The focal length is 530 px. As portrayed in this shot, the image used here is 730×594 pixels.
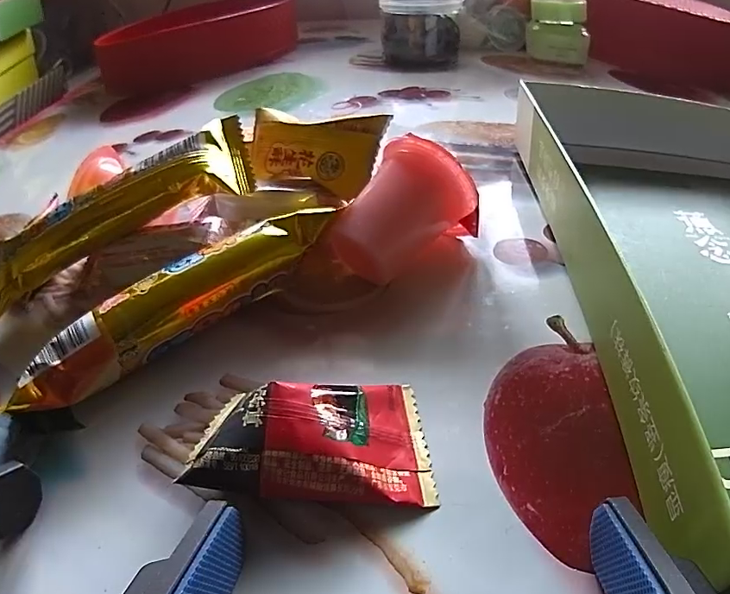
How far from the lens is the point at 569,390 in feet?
0.47

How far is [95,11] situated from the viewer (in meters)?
0.63

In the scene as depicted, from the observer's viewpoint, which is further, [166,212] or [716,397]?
[166,212]

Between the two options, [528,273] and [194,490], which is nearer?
[194,490]

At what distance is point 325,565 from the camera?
11.0 centimetres

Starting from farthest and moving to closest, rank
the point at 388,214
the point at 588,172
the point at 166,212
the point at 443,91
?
the point at 443,91
the point at 588,172
the point at 166,212
the point at 388,214

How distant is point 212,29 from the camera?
1.359 feet

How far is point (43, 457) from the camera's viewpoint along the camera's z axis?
14.0 centimetres

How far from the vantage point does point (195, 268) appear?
16.2 cm

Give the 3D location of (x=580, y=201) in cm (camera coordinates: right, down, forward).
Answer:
(6.8, -3.2, 16.0)

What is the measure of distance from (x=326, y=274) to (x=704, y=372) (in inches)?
5.17

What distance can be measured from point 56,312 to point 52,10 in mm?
612

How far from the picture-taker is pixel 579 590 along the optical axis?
0.10 meters

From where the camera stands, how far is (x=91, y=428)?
0.15 meters

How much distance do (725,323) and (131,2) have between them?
31.87 inches

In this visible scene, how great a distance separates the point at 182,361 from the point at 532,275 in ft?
0.41

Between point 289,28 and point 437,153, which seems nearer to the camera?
point 437,153

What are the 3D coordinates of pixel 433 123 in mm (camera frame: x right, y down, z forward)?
(39, -105, 305)

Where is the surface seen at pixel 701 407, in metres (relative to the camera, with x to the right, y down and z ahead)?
(0.098, 0.030, 0.129)

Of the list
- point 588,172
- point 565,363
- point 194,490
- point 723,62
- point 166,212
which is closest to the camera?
point 194,490

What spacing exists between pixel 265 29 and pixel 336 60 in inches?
3.11

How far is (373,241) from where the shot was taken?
0.571 ft

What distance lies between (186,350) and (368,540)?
92 mm
